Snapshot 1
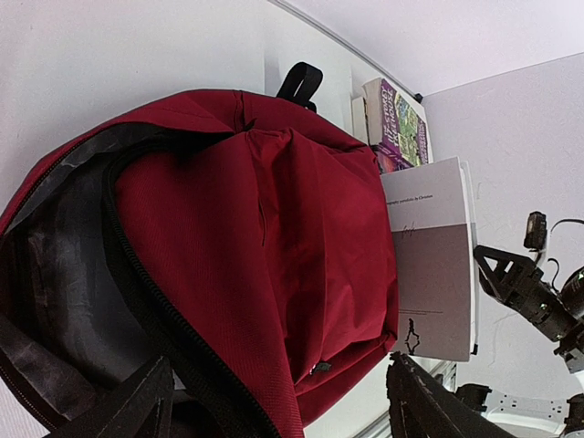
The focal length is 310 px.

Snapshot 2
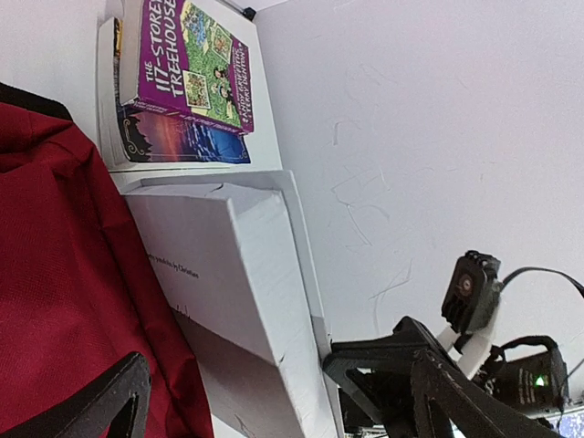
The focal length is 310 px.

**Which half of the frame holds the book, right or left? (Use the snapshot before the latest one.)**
right

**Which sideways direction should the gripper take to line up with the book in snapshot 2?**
left

